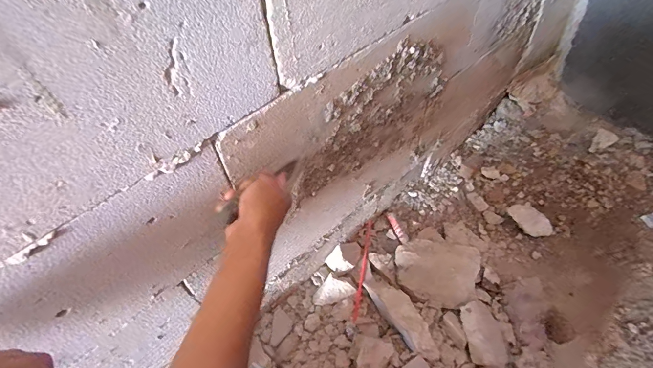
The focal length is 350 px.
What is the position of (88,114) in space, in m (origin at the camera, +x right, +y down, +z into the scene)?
(-0.209, -0.061, 0.307)

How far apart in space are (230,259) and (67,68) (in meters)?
0.211

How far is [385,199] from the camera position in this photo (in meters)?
0.938

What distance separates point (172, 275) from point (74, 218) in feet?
0.591

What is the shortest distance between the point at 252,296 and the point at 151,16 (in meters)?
0.266

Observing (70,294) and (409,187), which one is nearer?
(70,294)

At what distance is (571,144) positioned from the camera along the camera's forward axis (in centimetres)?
111.1

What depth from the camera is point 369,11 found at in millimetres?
483

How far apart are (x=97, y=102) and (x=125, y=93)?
0.077 feet

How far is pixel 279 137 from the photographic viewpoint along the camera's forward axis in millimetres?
498

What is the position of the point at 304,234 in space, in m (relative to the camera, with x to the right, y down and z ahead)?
(-0.044, 0.102, 0.715)

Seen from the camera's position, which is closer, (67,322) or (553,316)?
(67,322)

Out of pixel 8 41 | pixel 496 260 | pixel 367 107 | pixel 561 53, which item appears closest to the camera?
pixel 8 41

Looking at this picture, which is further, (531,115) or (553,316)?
(531,115)

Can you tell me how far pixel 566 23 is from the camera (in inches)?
41.93

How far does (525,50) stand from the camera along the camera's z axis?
104.9cm

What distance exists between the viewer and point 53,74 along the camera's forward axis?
0.274 metres

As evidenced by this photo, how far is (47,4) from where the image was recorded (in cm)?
25.0

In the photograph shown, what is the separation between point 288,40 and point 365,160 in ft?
1.155

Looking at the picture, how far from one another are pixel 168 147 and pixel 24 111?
12.7cm

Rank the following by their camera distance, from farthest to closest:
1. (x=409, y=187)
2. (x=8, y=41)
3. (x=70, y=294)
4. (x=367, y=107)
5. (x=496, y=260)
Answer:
1. (x=409, y=187)
2. (x=496, y=260)
3. (x=367, y=107)
4. (x=70, y=294)
5. (x=8, y=41)

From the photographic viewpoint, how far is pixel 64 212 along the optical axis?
342 mm

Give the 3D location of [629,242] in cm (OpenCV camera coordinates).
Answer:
(80.9, 15.7, 93.4)
